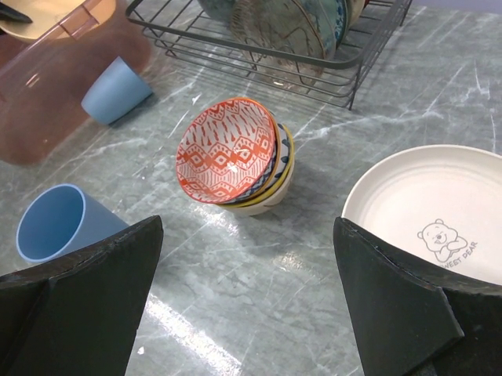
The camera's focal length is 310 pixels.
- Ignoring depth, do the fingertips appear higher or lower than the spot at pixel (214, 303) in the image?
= Higher
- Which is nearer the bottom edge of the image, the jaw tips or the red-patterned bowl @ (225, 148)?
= The jaw tips
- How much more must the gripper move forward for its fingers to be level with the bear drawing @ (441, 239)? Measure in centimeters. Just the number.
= 7.5
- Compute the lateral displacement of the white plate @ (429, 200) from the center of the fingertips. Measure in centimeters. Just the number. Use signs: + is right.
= +18.7
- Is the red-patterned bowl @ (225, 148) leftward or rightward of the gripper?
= left
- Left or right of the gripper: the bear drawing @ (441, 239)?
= right
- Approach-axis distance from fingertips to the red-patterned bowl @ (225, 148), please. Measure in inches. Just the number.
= 7.5
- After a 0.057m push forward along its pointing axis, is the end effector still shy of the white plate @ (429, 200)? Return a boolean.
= True
